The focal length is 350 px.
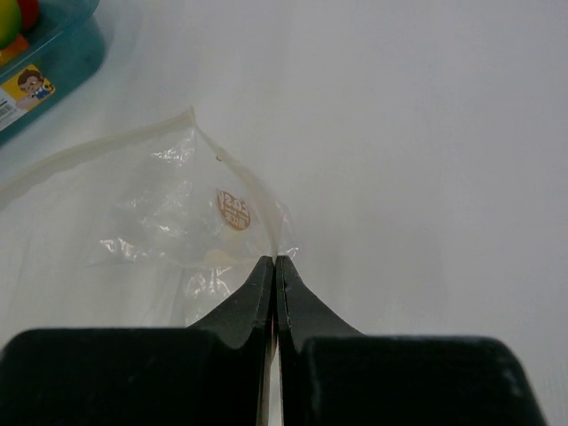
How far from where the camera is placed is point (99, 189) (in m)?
0.384

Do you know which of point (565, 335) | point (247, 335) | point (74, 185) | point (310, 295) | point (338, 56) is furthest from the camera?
point (338, 56)

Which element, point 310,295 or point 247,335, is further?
point 310,295

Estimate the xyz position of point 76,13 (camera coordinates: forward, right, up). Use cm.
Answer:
(37.5, -22.6, 22.1)

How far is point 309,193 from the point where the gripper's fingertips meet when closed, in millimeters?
217

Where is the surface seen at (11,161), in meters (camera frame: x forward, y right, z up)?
(0.409, -0.325, 0.065)

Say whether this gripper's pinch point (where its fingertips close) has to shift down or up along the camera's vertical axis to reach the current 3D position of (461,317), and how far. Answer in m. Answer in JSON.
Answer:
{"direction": "down", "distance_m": 0.069}

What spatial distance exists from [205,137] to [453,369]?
15.44 inches

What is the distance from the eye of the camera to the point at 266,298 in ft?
0.319

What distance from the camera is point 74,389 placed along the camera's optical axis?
1.19 inches

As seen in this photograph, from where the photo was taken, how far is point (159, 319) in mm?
328

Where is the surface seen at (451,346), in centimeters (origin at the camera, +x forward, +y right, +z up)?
(3.3, 1.6, -1.3)

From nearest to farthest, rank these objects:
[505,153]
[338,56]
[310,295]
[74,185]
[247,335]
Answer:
1. [247,335]
2. [310,295]
3. [505,153]
4. [74,185]
5. [338,56]

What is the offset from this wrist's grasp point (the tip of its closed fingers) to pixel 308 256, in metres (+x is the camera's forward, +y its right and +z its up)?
(0.187, 0.027, -0.019)

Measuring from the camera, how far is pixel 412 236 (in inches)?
13.16

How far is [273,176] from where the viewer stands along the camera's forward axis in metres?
0.370

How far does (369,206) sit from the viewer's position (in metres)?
0.349

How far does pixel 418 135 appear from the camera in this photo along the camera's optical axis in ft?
1.226

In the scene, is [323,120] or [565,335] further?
[323,120]

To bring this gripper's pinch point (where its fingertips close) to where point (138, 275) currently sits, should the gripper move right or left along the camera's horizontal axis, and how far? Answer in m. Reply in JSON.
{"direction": "left", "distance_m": 0.140}

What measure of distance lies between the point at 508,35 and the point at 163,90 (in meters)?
0.424

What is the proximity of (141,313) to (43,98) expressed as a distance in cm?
28.7

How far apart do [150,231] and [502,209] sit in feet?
1.155

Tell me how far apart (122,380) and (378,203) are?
1.109 feet

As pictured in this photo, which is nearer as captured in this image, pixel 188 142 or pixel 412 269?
pixel 412 269

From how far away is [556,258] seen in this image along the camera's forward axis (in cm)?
31.6

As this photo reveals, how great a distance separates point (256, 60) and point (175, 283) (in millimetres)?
284
